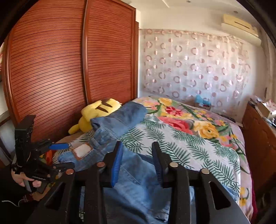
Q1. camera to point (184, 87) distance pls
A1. 71 in

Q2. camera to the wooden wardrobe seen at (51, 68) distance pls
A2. 22 in

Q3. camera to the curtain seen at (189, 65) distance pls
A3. 62 in

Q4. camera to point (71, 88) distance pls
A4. 30 in

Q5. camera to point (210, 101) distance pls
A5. 63 in

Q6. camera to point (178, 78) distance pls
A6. 71 in

